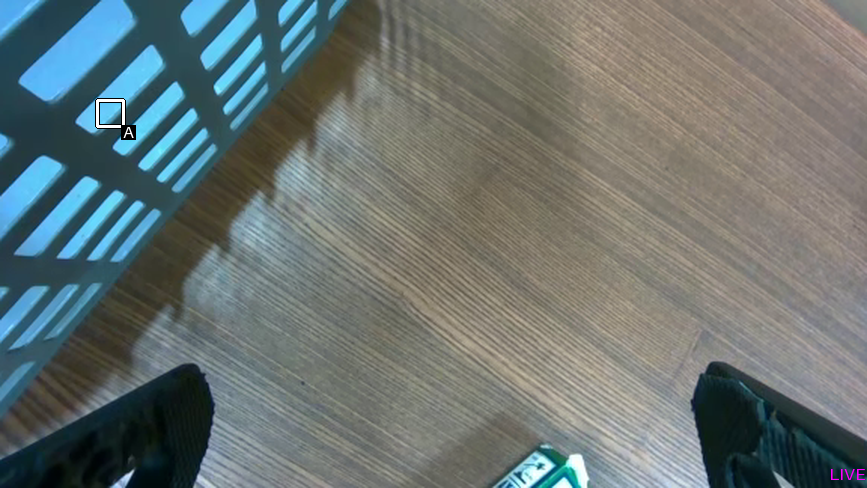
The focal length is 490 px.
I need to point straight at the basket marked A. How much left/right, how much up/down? 9.0 cm to the left, then 4.1 cm up
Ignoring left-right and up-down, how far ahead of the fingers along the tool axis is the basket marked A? 5.5 cm
